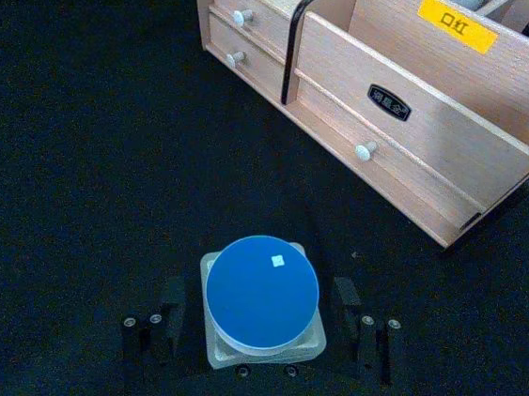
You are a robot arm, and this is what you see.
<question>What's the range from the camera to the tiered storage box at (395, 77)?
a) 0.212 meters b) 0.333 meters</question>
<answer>a)</answer>
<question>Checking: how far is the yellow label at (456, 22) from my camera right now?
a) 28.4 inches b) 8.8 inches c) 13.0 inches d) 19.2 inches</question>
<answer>b)</answer>
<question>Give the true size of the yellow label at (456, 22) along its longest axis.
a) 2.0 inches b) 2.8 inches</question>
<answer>a)</answer>
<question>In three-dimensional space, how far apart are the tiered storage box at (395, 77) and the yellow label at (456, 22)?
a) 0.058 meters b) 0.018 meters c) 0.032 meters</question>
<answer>a)</answer>
